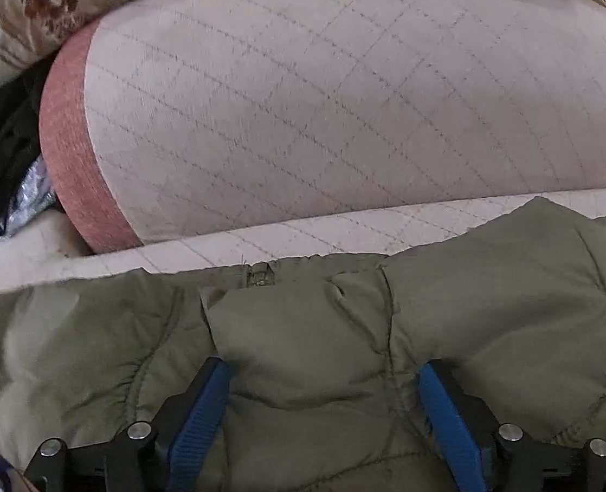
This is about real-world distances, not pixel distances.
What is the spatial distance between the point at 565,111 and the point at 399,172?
18.4 centimetres

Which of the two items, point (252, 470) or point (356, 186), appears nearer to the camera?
point (252, 470)

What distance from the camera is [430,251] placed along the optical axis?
0.477ft

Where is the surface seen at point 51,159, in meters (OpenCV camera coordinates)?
(-0.246, -0.090, 0.249)

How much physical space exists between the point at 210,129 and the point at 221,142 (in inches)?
0.54

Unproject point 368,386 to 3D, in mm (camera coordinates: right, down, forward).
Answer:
(24, 51, 113)

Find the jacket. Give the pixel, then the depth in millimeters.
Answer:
(520,315), 105 millimeters

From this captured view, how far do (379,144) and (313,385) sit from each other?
7.68 inches

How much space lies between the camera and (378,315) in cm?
13.1

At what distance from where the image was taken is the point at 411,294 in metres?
0.13

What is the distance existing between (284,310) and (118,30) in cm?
27.4

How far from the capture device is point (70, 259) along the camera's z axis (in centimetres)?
28.6

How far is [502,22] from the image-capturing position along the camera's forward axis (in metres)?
0.20

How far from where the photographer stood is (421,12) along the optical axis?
0.657ft

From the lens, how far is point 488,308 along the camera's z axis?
0.362ft

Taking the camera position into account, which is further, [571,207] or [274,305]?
[571,207]

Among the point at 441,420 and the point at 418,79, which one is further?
the point at 418,79

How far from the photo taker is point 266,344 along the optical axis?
124mm
